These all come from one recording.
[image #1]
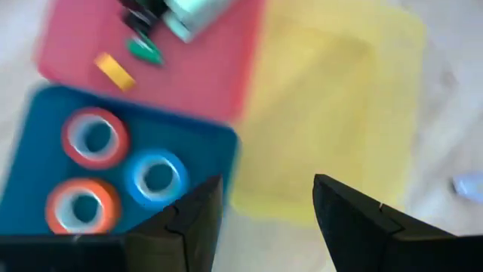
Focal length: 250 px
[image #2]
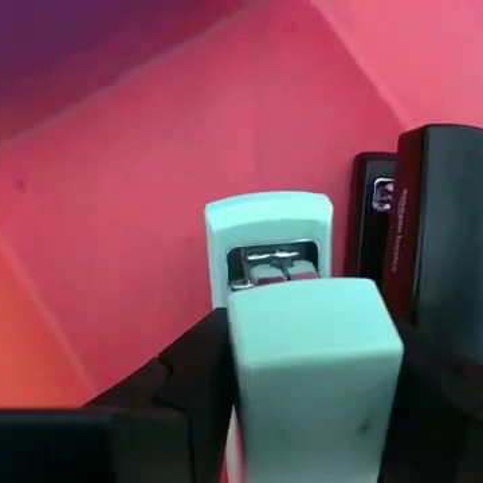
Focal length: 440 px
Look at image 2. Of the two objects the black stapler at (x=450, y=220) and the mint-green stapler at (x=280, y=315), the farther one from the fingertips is the black stapler.
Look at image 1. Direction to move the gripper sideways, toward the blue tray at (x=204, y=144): left.
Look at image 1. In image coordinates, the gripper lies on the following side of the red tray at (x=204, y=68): right.
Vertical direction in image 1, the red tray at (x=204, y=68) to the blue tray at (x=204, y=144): down.
